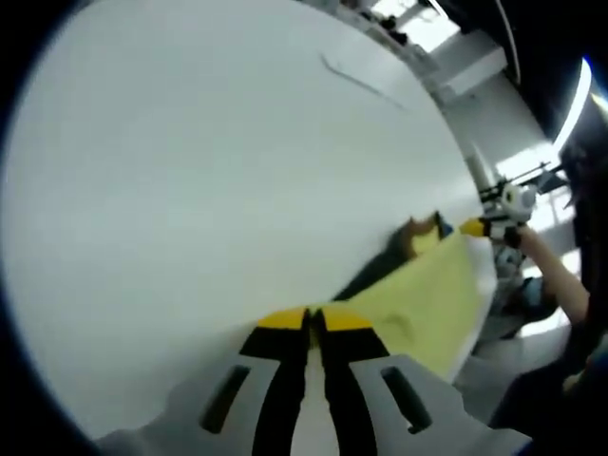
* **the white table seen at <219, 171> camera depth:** 12.5 centimeters
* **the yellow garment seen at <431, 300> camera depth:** 19.4 centimeters
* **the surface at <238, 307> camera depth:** 10.8 centimeters
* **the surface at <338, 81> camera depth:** 25.2 centimeters
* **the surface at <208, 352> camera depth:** 8.8 centimeters
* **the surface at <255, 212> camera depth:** 13.1 centimeters
